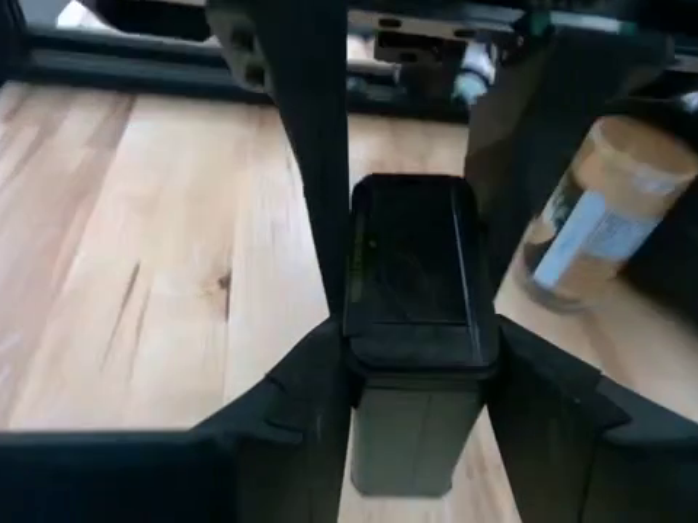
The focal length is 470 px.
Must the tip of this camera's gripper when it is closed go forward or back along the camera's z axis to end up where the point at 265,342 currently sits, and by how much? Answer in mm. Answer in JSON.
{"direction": "forward", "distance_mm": 151}

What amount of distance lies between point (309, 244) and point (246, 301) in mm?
63

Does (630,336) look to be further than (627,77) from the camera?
Yes

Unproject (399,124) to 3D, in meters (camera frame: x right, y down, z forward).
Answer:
(0.048, -0.131, 0.448)

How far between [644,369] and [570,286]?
2.78 inches

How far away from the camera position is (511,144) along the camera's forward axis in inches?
4.44

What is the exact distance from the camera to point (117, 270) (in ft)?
0.906

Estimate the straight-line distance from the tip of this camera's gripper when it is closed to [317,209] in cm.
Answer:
3.9

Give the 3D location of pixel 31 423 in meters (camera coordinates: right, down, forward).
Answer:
(-0.139, 0.071, 0.211)

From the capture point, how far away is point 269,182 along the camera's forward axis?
1.168 ft

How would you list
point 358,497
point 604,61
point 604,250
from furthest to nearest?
point 604,250
point 358,497
point 604,61

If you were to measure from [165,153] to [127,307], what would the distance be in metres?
0.145

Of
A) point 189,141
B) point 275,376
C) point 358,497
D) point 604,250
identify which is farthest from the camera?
point 189,141

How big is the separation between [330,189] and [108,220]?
0.782ft

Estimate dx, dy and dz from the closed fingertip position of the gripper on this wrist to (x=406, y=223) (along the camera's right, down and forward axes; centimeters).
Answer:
(-0.2, -2.7, 0.2)

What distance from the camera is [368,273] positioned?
0.102m

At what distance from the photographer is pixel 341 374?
0.281 ft

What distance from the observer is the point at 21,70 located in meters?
0.377

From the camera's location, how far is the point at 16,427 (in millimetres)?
209

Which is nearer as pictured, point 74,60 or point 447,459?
point 447,459

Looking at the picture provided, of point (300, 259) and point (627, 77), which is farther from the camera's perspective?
point (300, 259)

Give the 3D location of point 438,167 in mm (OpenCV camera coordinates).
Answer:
(78, -82, 408)

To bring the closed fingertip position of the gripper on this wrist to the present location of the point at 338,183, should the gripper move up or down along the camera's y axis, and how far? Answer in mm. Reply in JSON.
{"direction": "up", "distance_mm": 37}

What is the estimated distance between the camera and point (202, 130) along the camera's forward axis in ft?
1.270

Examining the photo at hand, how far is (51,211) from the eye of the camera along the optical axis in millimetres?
299

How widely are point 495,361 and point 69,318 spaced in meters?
0.237

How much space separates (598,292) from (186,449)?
31.5cm
